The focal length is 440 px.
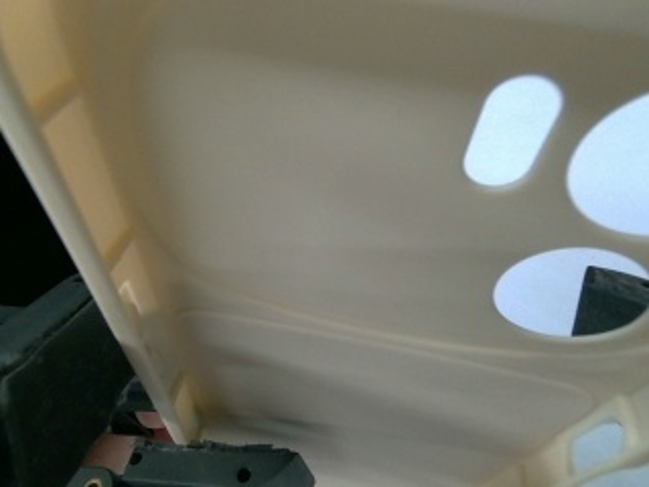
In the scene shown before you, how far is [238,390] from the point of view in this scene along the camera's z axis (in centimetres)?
10.0

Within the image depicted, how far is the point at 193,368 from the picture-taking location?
0.315 ft

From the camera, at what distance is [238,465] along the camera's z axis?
0.095 m

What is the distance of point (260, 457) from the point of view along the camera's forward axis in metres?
0.095
